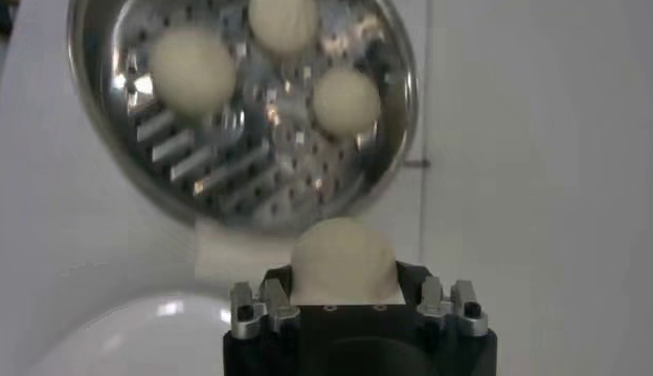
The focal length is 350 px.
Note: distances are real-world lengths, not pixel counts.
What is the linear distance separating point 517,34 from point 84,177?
0.598 m

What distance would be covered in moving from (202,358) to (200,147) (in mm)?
271

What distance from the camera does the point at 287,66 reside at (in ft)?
1.241

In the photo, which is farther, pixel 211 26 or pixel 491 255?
pixel 491 255

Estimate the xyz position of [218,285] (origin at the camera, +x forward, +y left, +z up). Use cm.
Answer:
(45.1, 14.2, -12.8)

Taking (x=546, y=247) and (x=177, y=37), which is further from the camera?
(x=546, y=247)

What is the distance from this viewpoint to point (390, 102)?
362 millimetres

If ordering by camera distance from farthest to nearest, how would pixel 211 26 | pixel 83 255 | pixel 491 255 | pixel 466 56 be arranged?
1. pixel 466 56
2. pixel 491 255
3. pixel 83 255
4. pixel 211 26

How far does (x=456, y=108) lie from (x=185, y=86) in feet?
1.396

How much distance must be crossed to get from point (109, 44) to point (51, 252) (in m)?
0.250

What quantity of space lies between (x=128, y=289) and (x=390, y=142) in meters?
0.354

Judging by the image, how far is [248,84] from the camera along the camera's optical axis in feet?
1.176

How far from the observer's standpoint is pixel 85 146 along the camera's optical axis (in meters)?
0.422

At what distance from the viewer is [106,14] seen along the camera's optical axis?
29.8cm

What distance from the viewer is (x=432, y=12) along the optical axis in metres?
0.654

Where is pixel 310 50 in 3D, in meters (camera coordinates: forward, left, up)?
(0.392, 0.018, 0.155)

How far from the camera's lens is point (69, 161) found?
413 mm

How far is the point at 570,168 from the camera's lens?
409mm

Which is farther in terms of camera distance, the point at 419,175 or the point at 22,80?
the point at 419,175

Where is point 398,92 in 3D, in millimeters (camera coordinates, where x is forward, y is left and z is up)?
(355, -74, 98)

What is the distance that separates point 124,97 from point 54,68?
0.199 m

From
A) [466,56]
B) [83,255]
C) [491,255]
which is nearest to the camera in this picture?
[83,255]

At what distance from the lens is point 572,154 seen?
1.346 feet
